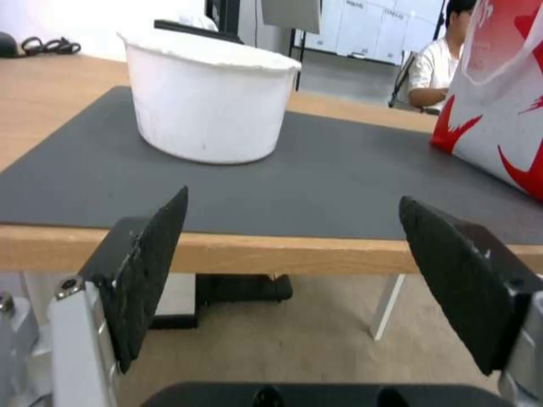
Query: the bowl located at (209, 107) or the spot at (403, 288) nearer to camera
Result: bowl located at (209, 107)
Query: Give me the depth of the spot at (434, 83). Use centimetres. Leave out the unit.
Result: 202.7
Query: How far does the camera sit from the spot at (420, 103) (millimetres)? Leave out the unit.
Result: 1970
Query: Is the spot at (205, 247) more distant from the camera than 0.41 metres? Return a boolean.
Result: False
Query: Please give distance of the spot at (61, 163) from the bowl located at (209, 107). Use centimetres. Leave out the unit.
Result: 16.0
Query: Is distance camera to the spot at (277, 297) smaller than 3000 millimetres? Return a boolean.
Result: True
